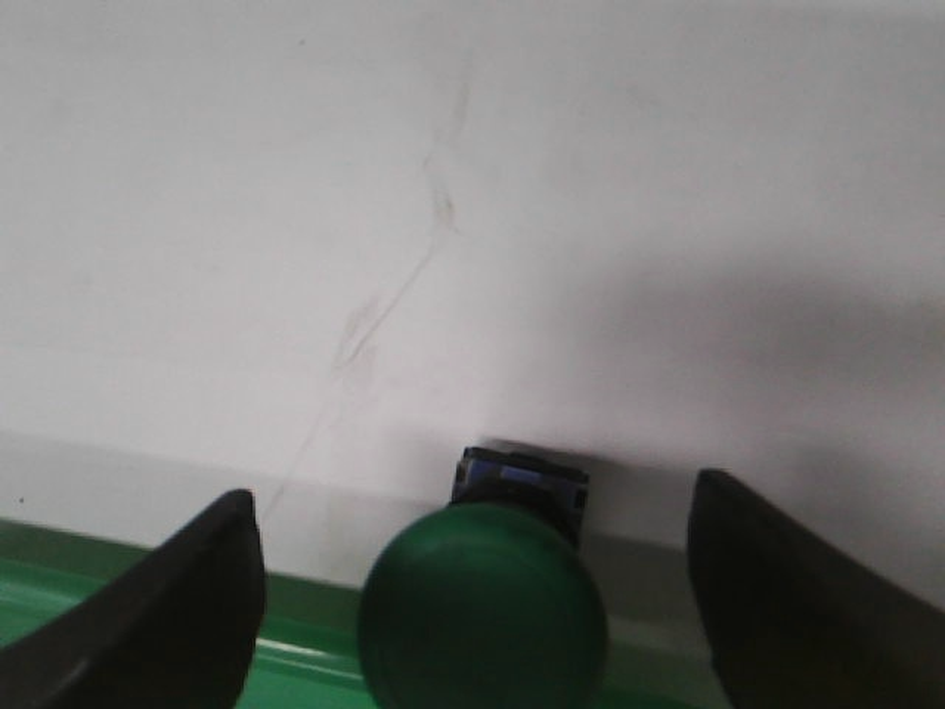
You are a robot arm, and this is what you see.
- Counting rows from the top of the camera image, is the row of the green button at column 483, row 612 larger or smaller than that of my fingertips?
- Larger
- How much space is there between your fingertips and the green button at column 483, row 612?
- About 1.1 cm
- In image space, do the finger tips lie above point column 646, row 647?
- Yes
